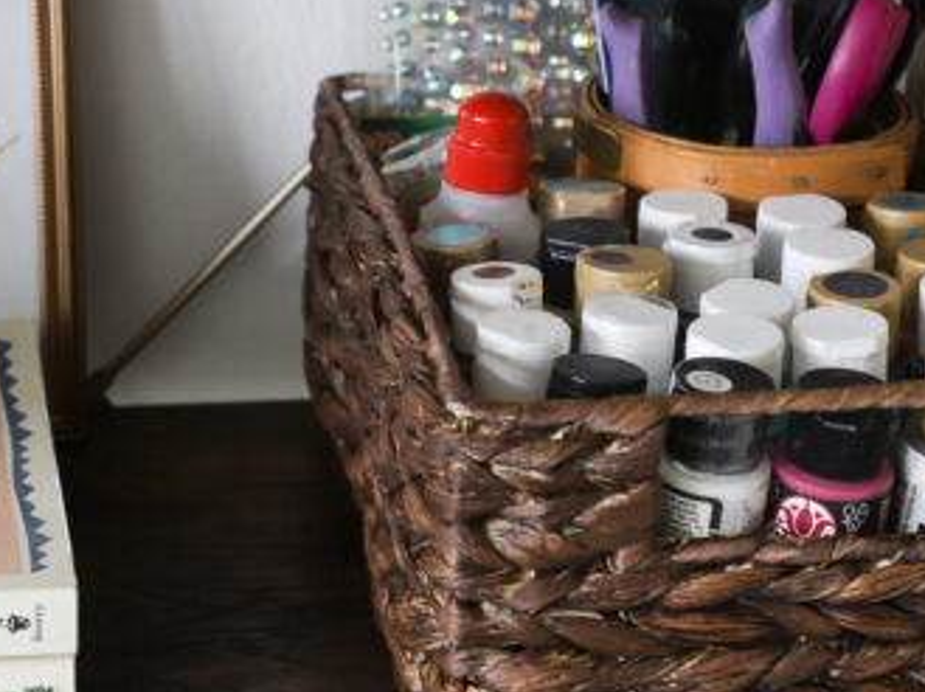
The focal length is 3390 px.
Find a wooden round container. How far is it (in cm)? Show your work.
Pixel: (743, 161)
Endpoints: (574, 153), (906, 167)
Apparent span = sqrt((906 - 574)**2 + (167 - 153)**2) = 332 px
Actual span ~ 12.1 cm
Depth = focal length * actual span / apparent span = 3390 * 12.1 / 332 = 123.6 cm
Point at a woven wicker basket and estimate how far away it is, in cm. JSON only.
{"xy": [721, 620], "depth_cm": 110.9}
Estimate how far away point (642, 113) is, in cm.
125.3
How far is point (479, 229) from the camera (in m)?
1.221
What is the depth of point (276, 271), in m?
1.423
